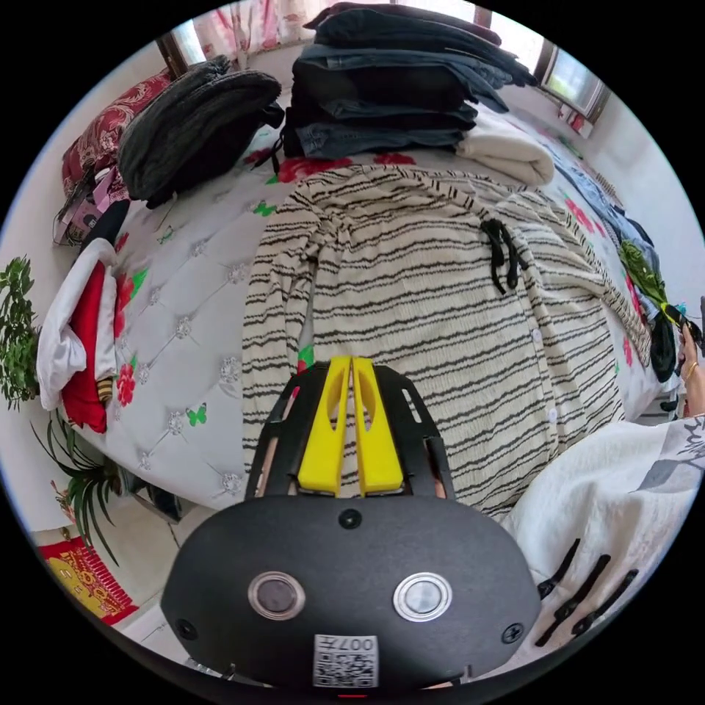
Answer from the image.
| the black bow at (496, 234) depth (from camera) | 9.3 inches |
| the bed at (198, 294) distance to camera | 10.3 inches |
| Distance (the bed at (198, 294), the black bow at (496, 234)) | 18.5 inches |
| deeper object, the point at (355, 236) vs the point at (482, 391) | the point at (355, 236) |
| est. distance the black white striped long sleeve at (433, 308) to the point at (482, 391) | 4.6 inches |
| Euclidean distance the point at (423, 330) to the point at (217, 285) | 11.8 inches |
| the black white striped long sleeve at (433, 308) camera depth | 9.2 inches |
